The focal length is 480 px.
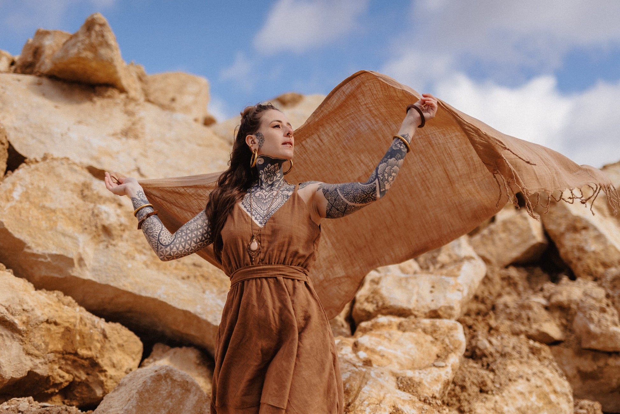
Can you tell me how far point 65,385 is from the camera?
3.56 m

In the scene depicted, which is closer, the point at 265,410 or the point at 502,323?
the point at 265,410

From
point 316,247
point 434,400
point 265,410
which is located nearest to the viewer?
point 265,410

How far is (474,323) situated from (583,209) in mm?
2167

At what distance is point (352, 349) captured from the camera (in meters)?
3.75

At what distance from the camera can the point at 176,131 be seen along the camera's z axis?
226 inches

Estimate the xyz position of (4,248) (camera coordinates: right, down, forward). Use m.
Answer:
(-2.32, 0.31, 3.66)

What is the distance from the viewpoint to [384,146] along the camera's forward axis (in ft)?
10.7

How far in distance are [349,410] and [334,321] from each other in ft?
5.12

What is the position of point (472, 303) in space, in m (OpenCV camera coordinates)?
(1.69, 1.00, 5.01)

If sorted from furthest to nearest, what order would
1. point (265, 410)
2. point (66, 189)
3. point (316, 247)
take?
point (66, 189), point (316, 247), point (265, 410)

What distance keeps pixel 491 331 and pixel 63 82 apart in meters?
5.02

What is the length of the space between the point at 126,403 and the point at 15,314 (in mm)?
1000

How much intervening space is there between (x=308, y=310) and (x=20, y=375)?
7.10ft

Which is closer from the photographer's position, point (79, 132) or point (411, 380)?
point (411, 380)

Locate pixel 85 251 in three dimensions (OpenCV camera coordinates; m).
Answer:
(-1.83, 0.36, 3.94)

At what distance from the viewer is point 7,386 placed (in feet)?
10.5

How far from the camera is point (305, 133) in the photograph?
126 inches

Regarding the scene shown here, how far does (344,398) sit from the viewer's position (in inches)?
127

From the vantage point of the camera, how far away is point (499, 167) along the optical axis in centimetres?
248

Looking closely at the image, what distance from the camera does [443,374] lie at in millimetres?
3463

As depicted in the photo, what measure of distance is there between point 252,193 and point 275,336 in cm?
76

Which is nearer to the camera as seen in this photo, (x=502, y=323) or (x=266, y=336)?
(x=266, y=336)
